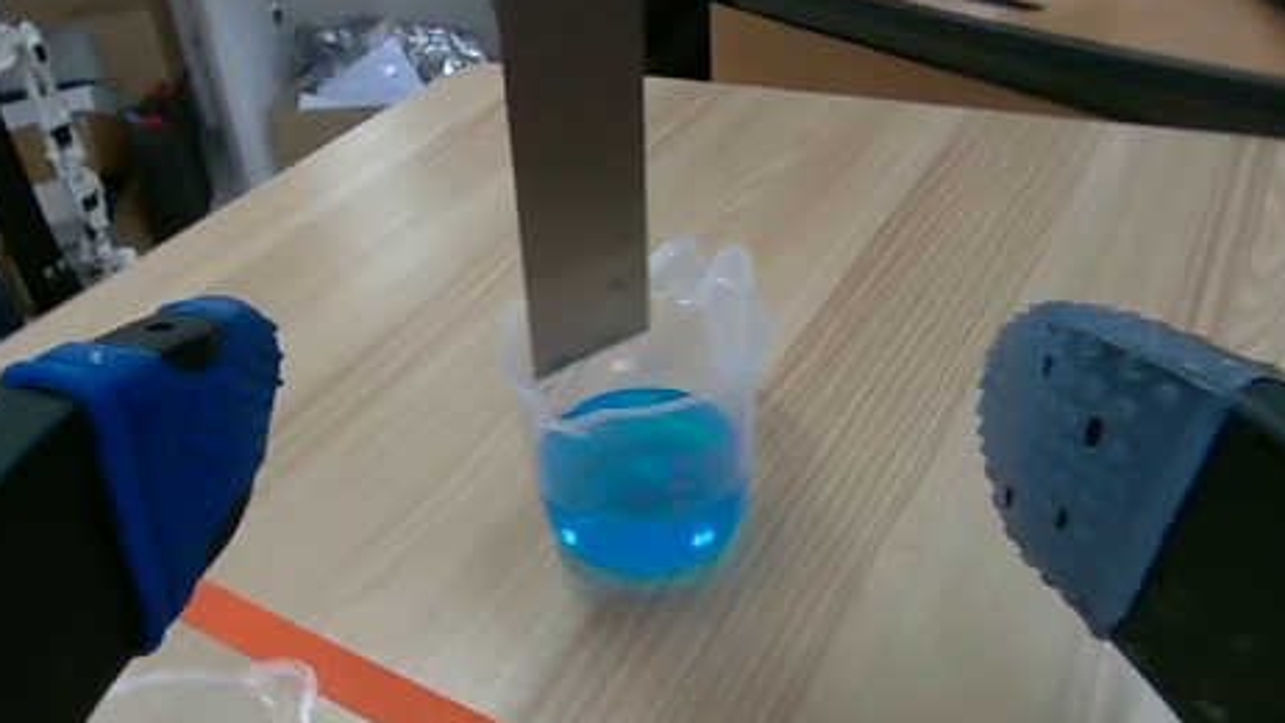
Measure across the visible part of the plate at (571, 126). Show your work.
Actual size ≈ 3.9 cm
Opposite edges: (507, 120), (643, 106)
Size in the image = √((643 − 507)² + (120 − 106)²) = 137 px
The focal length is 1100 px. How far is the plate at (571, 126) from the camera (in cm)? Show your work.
Depth = focal length × actual size ÷ size in the image = 1100 × 3.9 ÷ 137 = 31.3 cm
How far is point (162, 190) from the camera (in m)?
2.37
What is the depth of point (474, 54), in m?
2.44
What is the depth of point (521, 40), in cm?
28.1
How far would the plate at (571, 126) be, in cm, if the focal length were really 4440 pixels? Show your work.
Depth = focal length × actual size ÷ size in the image = 4440 × 3.9 ÷ 137 = 126.4 cm
